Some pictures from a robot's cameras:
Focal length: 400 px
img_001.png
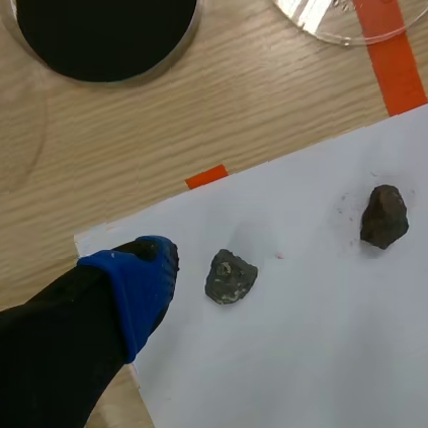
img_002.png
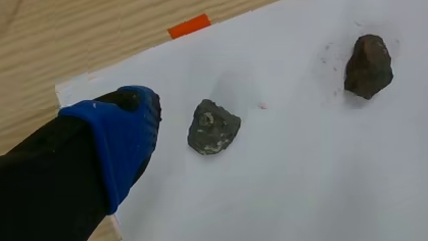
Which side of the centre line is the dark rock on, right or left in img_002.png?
right

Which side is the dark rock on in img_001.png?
right

